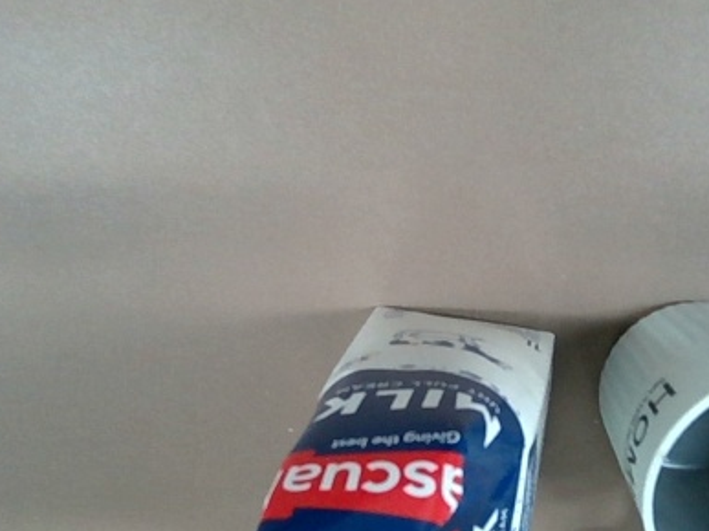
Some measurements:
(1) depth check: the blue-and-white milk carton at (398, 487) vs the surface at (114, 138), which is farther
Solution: It's the surface at (114, 138).
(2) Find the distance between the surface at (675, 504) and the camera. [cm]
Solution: The camera is 24.6cm from the surface at (675, 504).
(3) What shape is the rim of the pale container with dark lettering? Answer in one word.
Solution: Round
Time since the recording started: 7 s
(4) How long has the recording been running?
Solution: The recording has been running for 7 seconds.
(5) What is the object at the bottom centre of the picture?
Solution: It is a carton of milk.
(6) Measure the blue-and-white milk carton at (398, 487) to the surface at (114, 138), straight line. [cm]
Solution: I get 22.2cm.
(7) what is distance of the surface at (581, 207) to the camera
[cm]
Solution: Approximately 28.0cm.
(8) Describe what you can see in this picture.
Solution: A blue, white and red milk carton lies upside down in the view at the bottom of the picture, on a plain brownish-grey surface. To its right is a pale, round, open container with dark lettering, partly cut off by the edge of the photo. The rest of the surface is empty.
